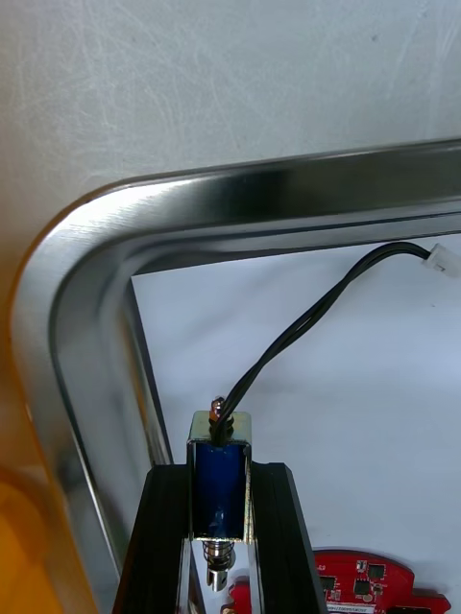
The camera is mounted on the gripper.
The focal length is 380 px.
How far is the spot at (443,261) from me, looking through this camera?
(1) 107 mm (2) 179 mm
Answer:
1
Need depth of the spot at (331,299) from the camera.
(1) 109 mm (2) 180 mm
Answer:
1
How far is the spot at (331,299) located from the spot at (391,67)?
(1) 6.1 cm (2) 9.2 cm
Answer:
1
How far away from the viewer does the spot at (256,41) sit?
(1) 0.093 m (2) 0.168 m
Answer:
1
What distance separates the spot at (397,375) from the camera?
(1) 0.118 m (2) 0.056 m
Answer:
1
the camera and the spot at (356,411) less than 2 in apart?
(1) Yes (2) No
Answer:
2
